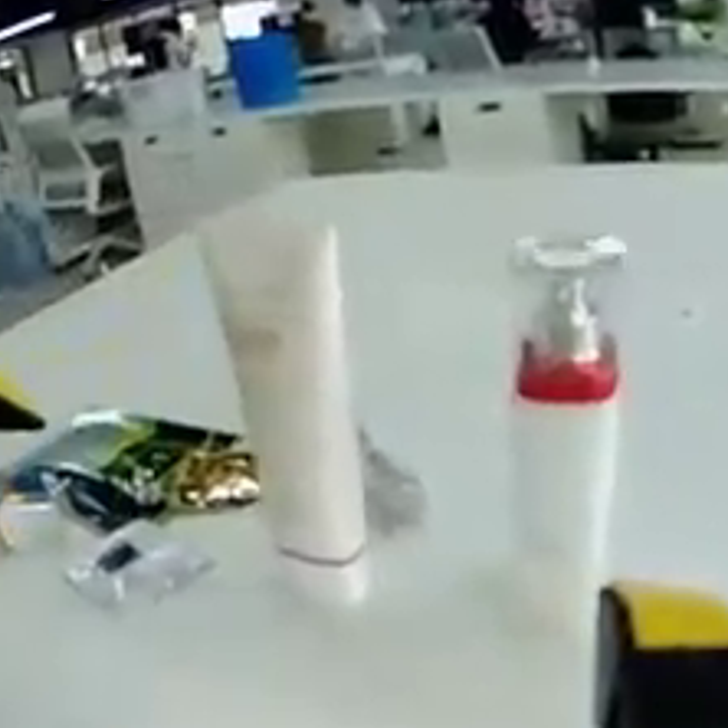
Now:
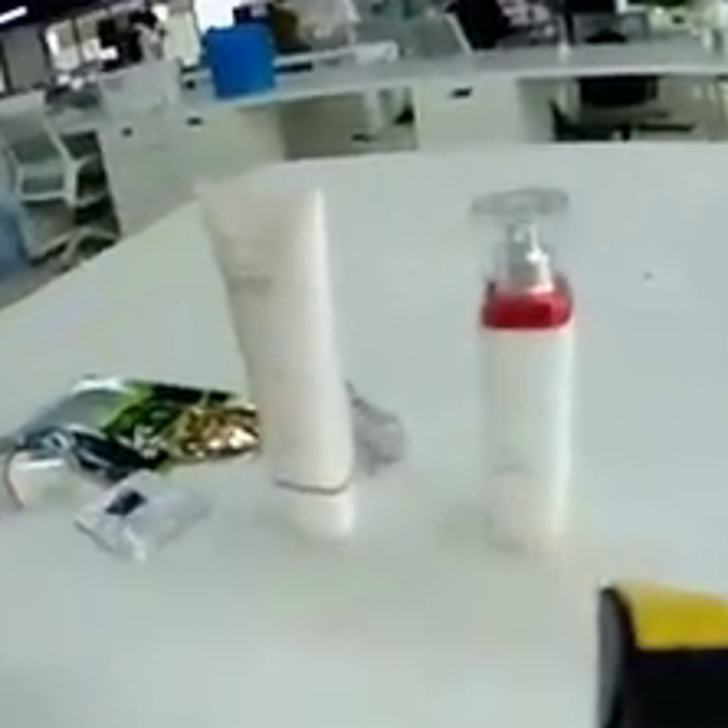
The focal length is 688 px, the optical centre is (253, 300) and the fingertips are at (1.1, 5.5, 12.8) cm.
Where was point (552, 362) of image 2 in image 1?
[593, 435]
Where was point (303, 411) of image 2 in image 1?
[311, 476]
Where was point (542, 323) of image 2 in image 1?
[585, 395]
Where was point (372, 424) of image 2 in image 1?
[387, 484]
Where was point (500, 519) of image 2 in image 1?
[526, 596]
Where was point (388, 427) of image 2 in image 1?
[405, 488]
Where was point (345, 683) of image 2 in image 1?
out of view
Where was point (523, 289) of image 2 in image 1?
[565, 354]
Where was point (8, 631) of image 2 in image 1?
out of view
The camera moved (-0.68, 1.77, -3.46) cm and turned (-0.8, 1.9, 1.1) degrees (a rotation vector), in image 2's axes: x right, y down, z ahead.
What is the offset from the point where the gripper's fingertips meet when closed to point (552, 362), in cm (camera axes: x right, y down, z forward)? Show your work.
In image 1: (593, 435)
Lens distortion: too large to triangulate
Depth ≈ 25.5 cm
Right of the camera ≈ 11.9 cm
Down from the camera ≈ 2.5 cm
Offset = (right, down, depth) − fingertips = (11.9, 2.5, 25.5) − (1.1, 5.5, 12.8) = (10.8, -3.0, 12.7) cm
Between the fingers? no
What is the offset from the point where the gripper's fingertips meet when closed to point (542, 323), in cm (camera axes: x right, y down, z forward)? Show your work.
In image 1: (585, 395)
Lens distortion: too large to triangulate
Depth ≈ 25.1 cm
Right of the camera ≈ 11.2 cm
Down from the camera ≈ 0.9 cm
Offset = (right, down, depth) − fingertips = (11.2, 0.9, 25.1) − (1.1, 5.5, 12.8) = (10.1, -4.6, 12.3) cm
Between the fingers? no
